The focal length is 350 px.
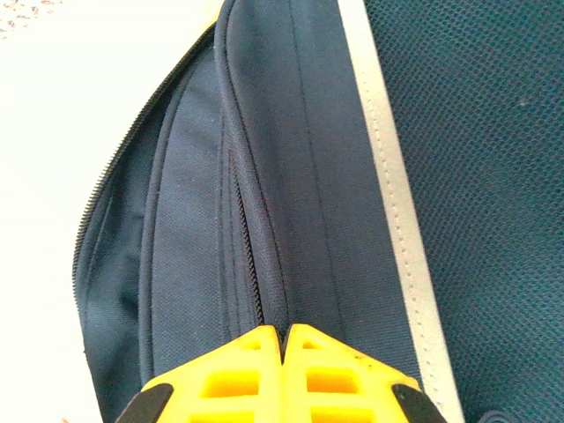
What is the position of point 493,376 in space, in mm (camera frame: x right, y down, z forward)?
(67, 51, 109)

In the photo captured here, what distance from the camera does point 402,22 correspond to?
0.116 meters

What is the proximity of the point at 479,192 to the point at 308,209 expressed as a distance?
0.057m

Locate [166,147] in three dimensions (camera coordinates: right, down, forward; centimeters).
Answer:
(-4.8, -2.8, 14.4)

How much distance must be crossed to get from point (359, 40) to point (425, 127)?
40mm

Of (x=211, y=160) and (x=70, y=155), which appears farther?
(x=70, y=155)

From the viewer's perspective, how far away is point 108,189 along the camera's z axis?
0.155m

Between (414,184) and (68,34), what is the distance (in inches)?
22.28

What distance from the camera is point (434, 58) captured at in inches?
4.50

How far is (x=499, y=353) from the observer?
10.8 cm

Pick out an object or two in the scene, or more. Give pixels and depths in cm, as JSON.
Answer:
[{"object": "zipper", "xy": [251, 264], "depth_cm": 11.1}]

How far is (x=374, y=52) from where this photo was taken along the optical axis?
0.122 m

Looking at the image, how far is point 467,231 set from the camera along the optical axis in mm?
113

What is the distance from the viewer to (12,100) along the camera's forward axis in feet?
1.889

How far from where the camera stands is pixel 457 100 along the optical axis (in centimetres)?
11.2

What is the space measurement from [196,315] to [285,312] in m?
0.041

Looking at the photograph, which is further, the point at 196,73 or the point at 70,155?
the point at 70,155
